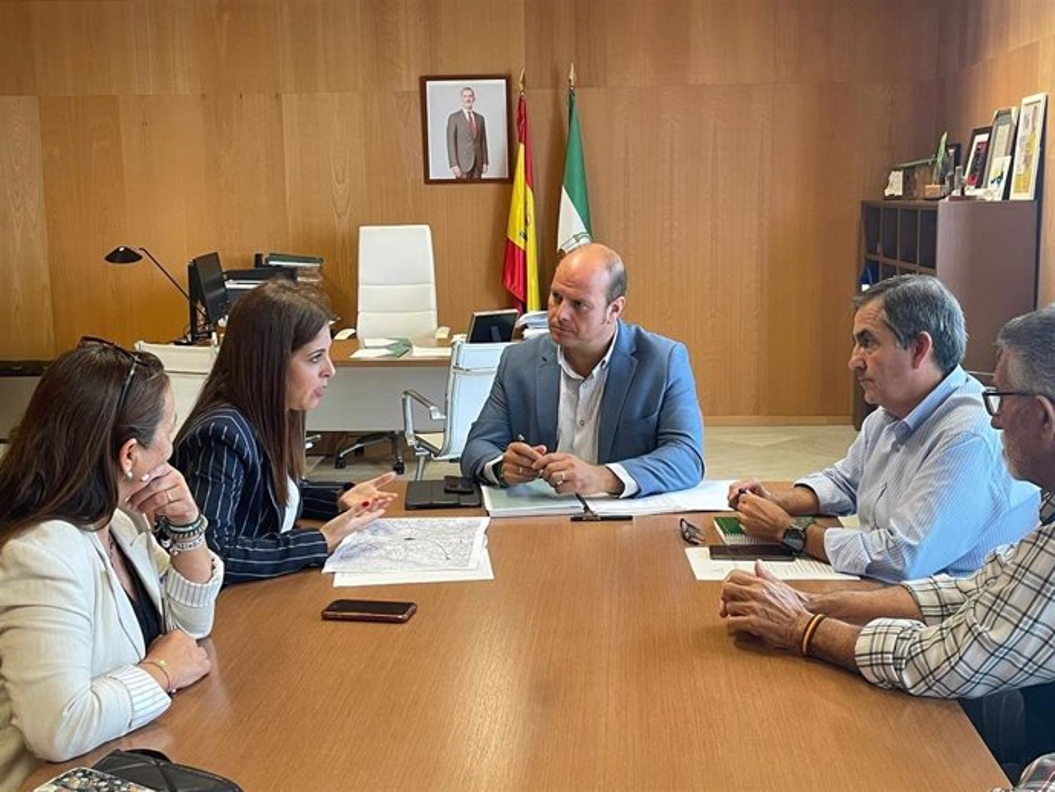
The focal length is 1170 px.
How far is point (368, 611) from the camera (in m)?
2.072
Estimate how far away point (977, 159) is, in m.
6.047
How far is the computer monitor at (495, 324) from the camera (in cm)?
529.7
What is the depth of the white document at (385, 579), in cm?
227.5
